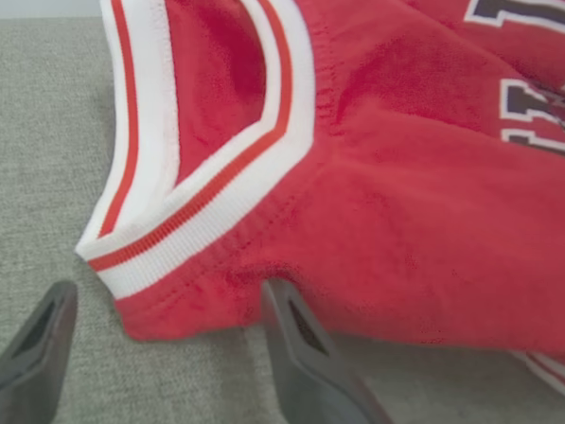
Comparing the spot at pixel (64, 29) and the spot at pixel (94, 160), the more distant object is the spot at pixel (64, 29).
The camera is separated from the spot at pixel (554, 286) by 11.6 cm.
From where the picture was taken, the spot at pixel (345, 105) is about 15.8 cm away.
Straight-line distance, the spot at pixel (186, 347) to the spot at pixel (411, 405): 6.2 cm.
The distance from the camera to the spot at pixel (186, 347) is 11.7 cm.
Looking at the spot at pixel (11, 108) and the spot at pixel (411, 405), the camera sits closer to the spot at pixel (411, 405).
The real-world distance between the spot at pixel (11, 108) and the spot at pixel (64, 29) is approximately 10.1 cm.
